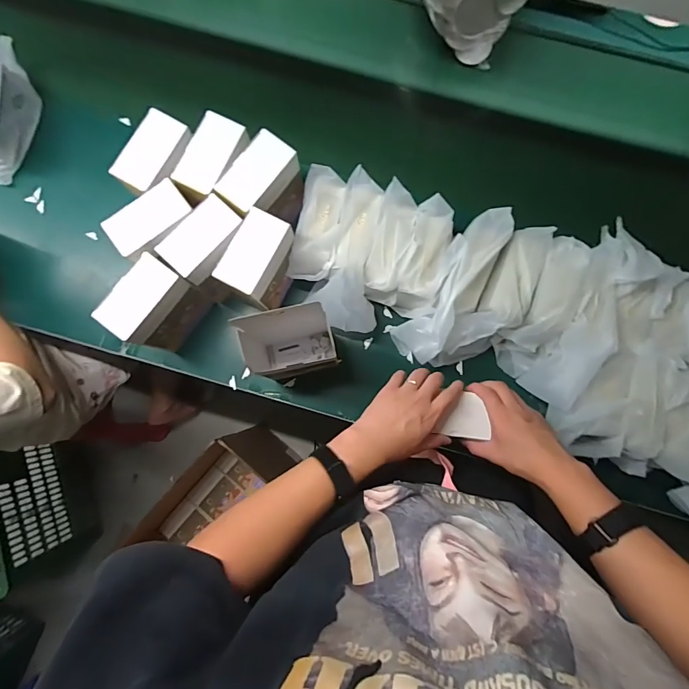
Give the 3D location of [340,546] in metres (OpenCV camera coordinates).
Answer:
(-0.004, 0.196, 0.381)

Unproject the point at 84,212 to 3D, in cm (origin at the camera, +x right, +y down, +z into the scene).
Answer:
(-50.5, -25.7, 76.6)

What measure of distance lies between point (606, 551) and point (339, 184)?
596 mm

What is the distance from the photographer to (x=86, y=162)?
0.776 metres

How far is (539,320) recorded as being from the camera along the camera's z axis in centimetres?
61.3

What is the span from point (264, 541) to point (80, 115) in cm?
84.9

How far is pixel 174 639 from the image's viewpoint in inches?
11.47

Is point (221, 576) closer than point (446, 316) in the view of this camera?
Yes

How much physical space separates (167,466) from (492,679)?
1428mm

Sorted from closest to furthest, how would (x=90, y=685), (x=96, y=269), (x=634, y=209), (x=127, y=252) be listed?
(x=90, y=685), (x=127, y=252), (x=96, y=269), (x=634, y=209)

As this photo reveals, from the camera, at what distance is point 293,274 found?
658mm

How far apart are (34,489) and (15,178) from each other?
0.883m

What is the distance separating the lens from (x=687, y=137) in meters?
1.059

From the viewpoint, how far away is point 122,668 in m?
0.267

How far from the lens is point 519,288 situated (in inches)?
24.35

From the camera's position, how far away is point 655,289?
60.6 cm

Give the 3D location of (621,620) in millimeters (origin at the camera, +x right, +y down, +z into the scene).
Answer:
(188, 187, 267)

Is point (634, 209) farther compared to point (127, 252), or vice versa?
point (634, 209)

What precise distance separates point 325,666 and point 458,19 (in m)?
0.965

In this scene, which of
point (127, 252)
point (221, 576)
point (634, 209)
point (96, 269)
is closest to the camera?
point (221, 576)

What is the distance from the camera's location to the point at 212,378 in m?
0.715

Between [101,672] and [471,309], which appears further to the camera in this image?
[471,309]

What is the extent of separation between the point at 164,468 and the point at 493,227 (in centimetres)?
136.0
